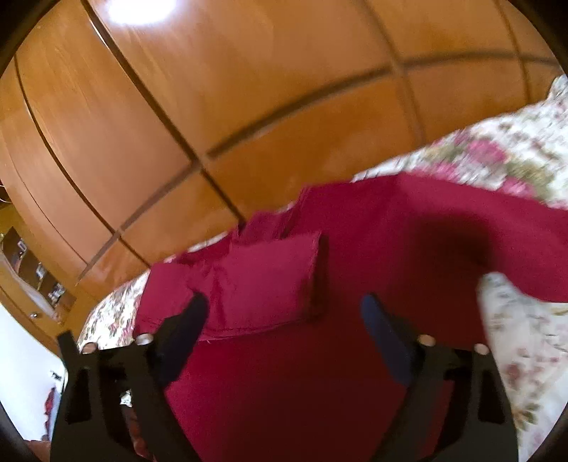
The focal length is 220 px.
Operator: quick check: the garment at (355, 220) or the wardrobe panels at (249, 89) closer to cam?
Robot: the garment
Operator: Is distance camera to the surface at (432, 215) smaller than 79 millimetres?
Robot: no
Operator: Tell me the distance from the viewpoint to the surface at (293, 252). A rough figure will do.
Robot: about 235 millimetres
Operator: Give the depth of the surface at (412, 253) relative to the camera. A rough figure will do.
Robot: about 179 millimetres
